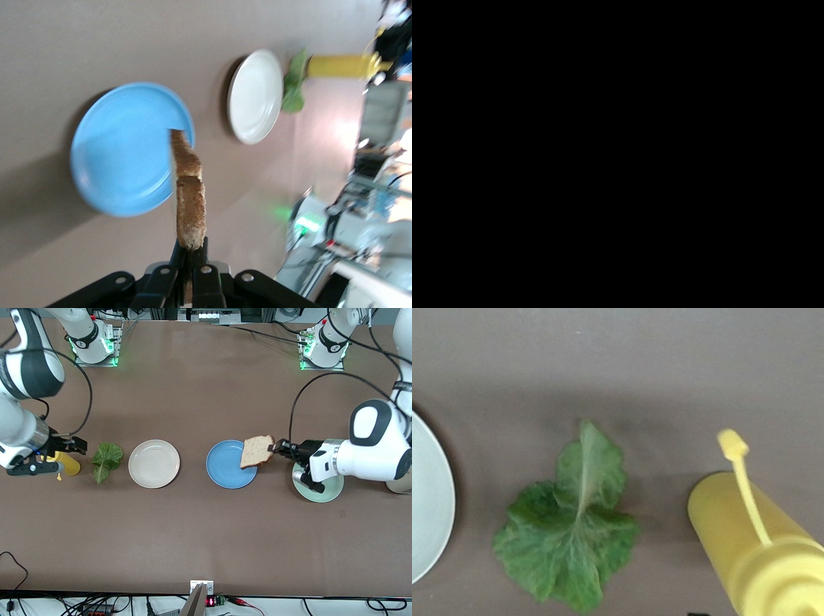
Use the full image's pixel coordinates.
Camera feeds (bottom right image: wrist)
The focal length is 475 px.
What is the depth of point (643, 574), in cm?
43.2
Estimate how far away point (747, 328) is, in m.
0.38
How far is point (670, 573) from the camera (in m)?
0.43
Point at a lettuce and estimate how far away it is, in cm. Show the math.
Position in the image: (570, 528)
Endpoints: (524, 588), (625, 474)
Span in pixels = √((625 − 524)² + (588 − 474)²) = 152 px
Physical span ≈ 14.0 cm
Depth = focal length × physical span ÷ span in pixels = 475 × 14.0 ÷ 152 = 43.8 cm
